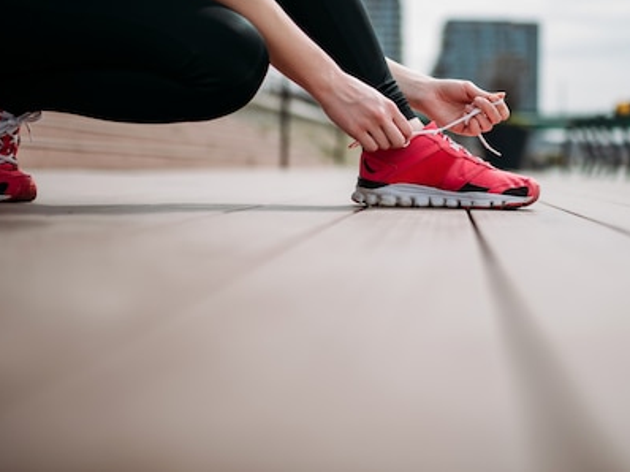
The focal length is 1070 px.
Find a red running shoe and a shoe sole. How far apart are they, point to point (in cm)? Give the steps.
Red running shoe: at (439, 178), depth ~ 156.3 cm
Shoe sole: at (436, 198), depth ~ 155.9 cm
Offset across the image ~ 3.0 cm
Depth offset = 156.3 - 155.9 = 0.4 cm
Straight-line distance = sqrt(offset across the image**2 + depth offset**2) = sqrt(3.0**2 + 0.4**2) = 3.0 cm
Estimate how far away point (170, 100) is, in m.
1.44
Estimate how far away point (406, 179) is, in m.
1.56
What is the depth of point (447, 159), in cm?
156.3
